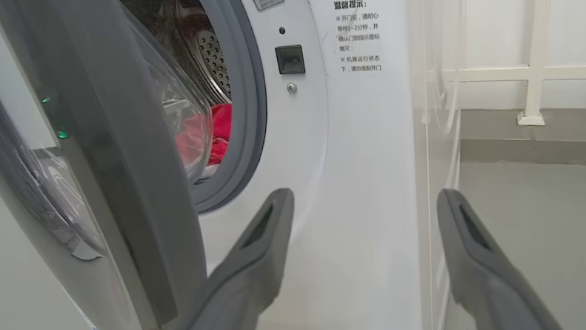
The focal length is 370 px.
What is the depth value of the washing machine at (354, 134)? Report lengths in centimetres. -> 26.3 cm
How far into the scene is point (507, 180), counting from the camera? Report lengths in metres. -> 0.860 m
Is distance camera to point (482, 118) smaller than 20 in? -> no
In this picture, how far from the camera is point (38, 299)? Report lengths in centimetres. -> 83.7 cm
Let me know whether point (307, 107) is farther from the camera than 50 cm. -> no
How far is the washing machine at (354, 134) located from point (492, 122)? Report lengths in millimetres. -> 902 mm
